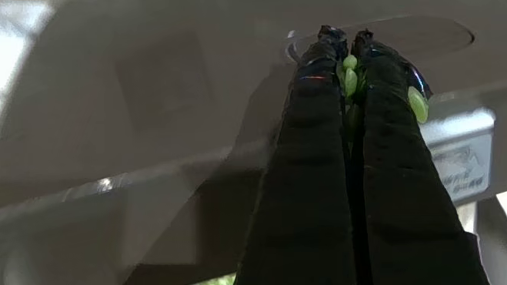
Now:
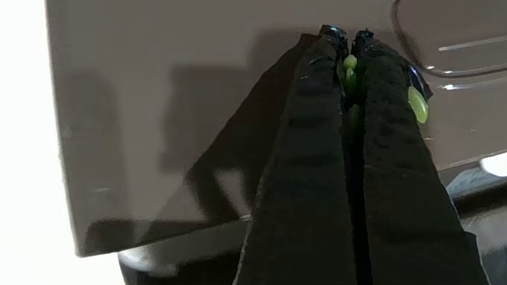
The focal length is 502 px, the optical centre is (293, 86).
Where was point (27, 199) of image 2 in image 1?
out of view
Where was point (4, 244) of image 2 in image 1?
out of view
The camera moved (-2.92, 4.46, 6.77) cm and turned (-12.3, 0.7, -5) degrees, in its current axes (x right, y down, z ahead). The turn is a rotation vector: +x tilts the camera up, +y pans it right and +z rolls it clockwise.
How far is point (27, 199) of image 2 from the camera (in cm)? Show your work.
Match in image 1: out of view, so can't triangulate
Depth by eye ≈ 35.4 cm
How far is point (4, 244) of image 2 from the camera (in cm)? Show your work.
Match in image 1: out of view, so can't triangulate
Depth by eye ≈ 34.2 cm
